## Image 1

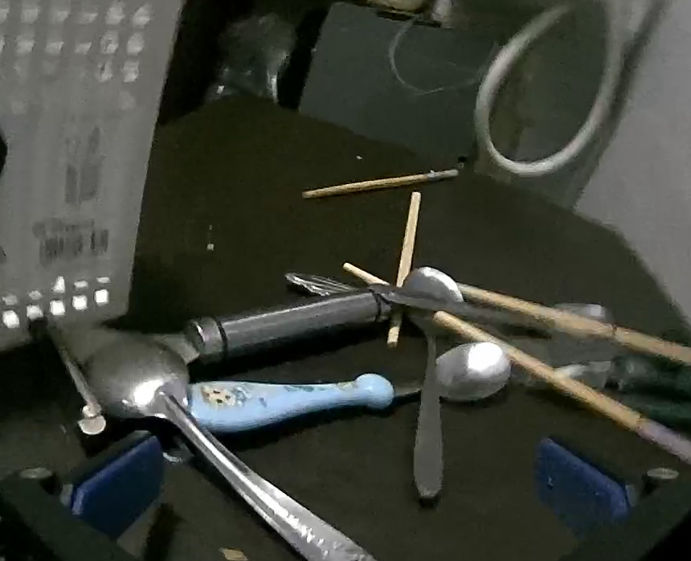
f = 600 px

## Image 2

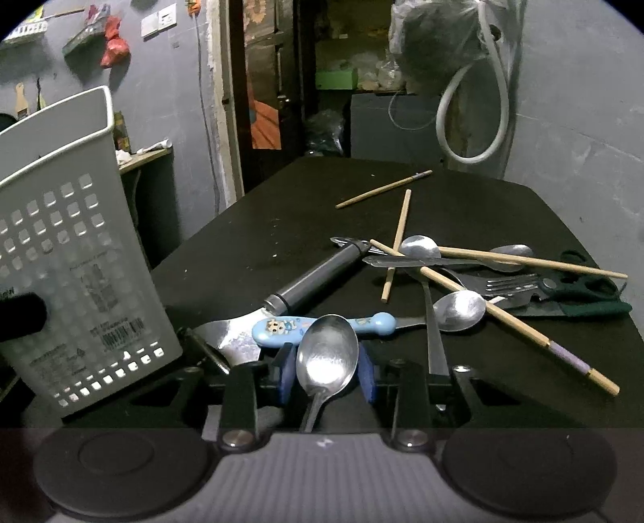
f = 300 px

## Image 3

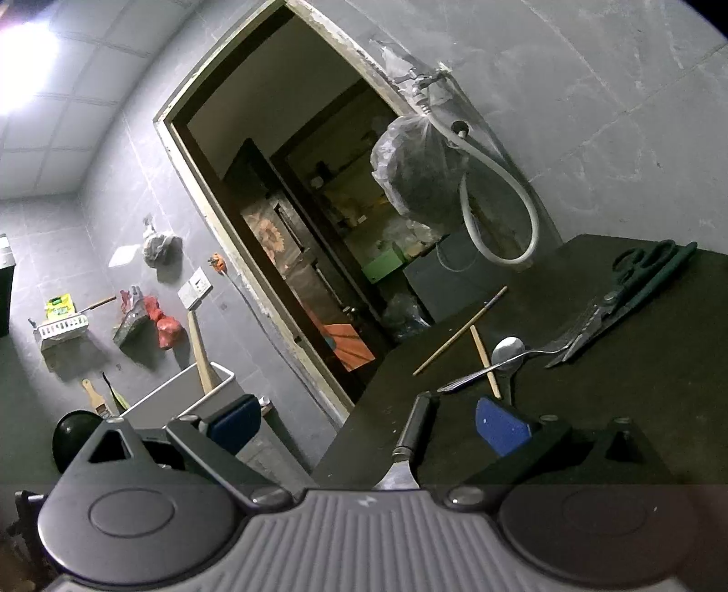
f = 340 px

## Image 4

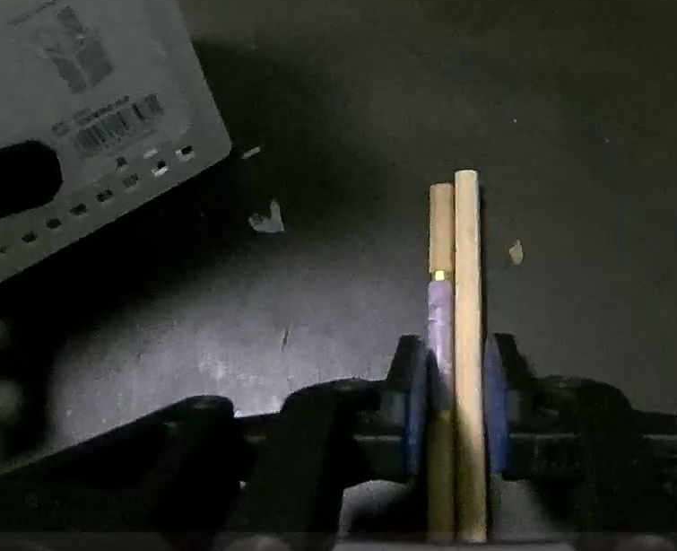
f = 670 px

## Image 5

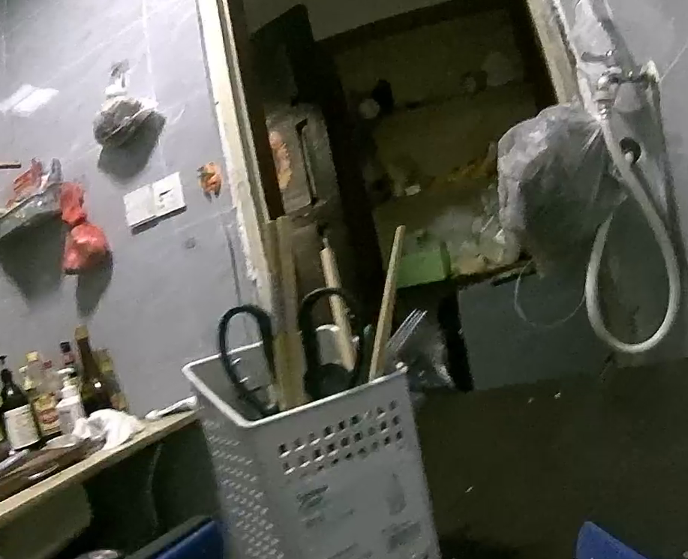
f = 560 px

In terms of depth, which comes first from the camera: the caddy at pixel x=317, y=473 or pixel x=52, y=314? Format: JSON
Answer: {"answer": "caddy at pixel x=317, y=473"}
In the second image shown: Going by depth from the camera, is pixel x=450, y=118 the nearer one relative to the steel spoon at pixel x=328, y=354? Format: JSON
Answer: {"answer": false}
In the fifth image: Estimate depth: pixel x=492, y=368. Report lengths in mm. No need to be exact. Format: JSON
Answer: {"answer_mm": 1489}
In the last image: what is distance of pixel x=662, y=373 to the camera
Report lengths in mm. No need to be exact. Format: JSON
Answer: {"answer_mm": 703}
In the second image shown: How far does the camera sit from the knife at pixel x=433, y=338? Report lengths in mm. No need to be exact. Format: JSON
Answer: {"answer_mm": 182}
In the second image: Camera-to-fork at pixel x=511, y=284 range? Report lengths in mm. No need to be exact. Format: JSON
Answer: {"answer_mm": 219}
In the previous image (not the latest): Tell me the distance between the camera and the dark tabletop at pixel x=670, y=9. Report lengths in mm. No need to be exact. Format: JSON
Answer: {"answer_mm": 236}
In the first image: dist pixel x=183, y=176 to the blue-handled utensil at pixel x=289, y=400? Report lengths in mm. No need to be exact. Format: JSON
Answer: {"answer_mm": 240}
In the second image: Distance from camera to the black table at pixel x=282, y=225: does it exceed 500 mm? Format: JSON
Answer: {"answer": false}
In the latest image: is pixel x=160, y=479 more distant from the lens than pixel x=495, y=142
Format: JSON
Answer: {"answer": false}
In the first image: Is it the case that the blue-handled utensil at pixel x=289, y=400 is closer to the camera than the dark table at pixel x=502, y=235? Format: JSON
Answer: {"answer": true}
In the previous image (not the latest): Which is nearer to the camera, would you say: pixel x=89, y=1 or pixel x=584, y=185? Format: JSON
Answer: {"answer": "pixel x=89, y=1"}
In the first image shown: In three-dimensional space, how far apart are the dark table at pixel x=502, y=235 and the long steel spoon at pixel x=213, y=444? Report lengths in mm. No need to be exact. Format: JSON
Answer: {"answer_mm": 368}
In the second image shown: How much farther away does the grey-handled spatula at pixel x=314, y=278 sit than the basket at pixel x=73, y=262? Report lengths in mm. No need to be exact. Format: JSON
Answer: {"answer_mm": 119}
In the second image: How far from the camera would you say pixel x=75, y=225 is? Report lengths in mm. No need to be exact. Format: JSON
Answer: {"answer_mm": 98}
